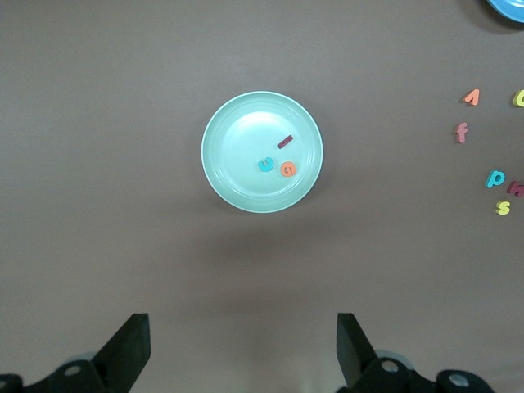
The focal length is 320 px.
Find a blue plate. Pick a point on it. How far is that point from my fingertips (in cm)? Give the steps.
Where the fingertips would meet: at (244, 320), depth ≈ 16.4 cm
Blue plate: at (246, 130), depth ≈ 52.7 cm
Forward = object depth − fingertip depth = 52.7 − 16.4 = 36.3 cm
Right of the fingertips ≈ -1.9 cm
Down from the fingertips ≈ -17.8 cm
Total distance = √(forward² + right² + down²) = √(36.3² + (-1.9)² + (-17.8)²) = 40.5 cm
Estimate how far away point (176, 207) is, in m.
0.561
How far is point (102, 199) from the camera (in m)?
0.556
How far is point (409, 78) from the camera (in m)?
0.517
